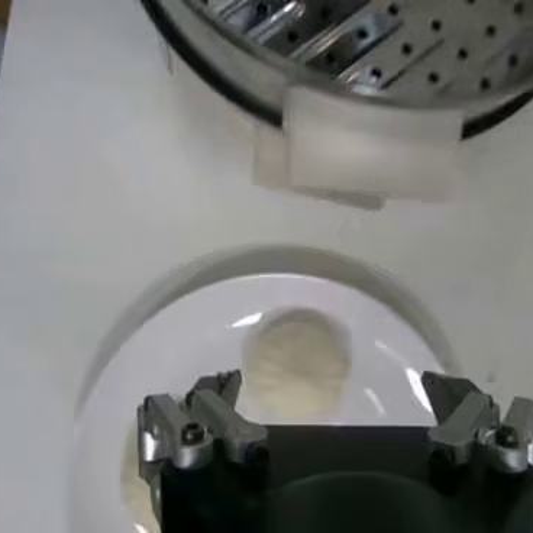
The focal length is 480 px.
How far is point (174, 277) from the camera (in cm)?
39.0
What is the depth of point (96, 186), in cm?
38.8
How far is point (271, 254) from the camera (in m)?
0.403
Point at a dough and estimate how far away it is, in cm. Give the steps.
Position in the image: (297, 358)
Opposite edges: (279, 416), (314, 311)
Apparent span = √((314 − 279)² + (416 − 311)²) = 111 px
Real span ≈ 9.0 cm
Depth = focal length × real span / apparent span = 480 × 9.0 / 111 = 38.9 cm
